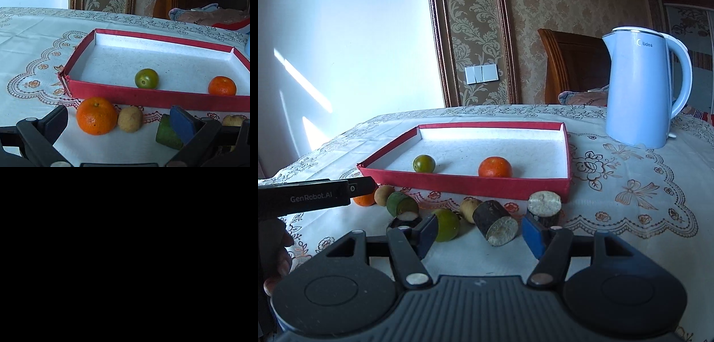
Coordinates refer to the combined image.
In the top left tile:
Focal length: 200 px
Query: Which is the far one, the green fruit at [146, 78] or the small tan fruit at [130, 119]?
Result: The green fruit is deeper.
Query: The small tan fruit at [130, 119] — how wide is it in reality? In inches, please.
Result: About 1.1 in across.
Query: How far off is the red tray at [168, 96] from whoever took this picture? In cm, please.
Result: Maybe 23.5 cm.
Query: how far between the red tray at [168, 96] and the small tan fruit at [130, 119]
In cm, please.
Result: Around 6.2 cm, point to point.
